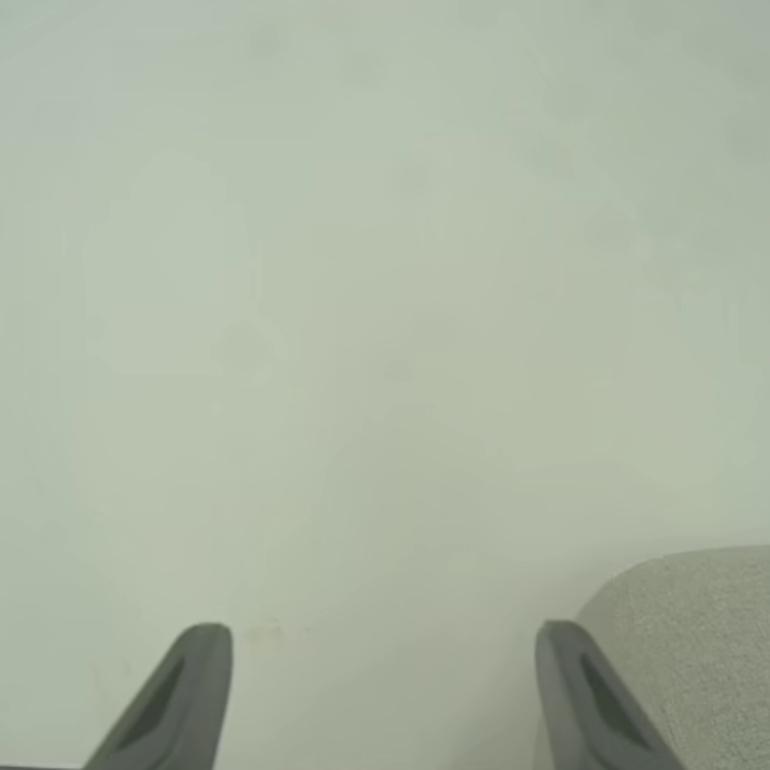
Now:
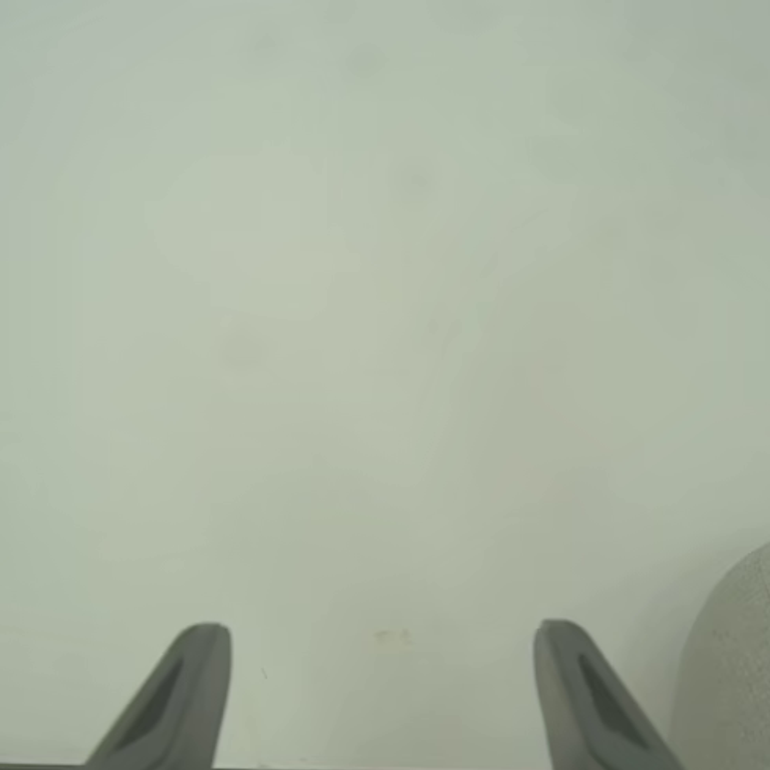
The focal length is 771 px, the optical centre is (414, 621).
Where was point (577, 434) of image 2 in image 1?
[457, 439]
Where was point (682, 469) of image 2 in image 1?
[562, 482]
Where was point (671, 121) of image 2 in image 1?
[561, 122]
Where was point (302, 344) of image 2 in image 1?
[169, 323]
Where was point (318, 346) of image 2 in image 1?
[186, 326]
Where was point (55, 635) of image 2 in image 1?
out of view
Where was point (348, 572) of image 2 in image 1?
[217, 568]
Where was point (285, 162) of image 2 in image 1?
[153, 123]
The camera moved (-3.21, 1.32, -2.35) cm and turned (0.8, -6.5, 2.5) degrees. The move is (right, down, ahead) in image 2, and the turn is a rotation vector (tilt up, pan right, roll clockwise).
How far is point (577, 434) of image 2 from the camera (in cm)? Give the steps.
Match in image 1: (457, 439)
Lens distortion: small
Corrected for the turn = (457, 439) rotated by (-0.8, 6.5, -2.5) degrees = (537, 445)
Disparity in x = 537 - 577 = -40 px
Pixels from centre = 537 - 414 = 123 px
Depth = (focal length * move right - pixels from centre * move ahead) / disparity = (771 * (-3.21) - 123 * (-2.35)) / (-40) = (-2474.91 - (-289.05)) / (-40) = -2185.86 / (-40) = 54.6 cm
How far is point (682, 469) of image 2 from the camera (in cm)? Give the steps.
Match in image 1: (562, 482)
Lens distortion: small
Corrected for the turn = (562, 482) rotated by (-0.8, 6.5, -2.5) degrees = (648, 481)
Disparity in x = 648 - 682 = -34 px
Pixels from centre = 648 - 414 = 234 px
Depth = (focal length * move right - pixels from centre * move ahead) / disparity = (771 * (-3.21) - 234 * (-2.35)) / (-34) = (-2474.91 - (-549.9)) / (-34) = -1925.01 / (-34) = 56.6 cm
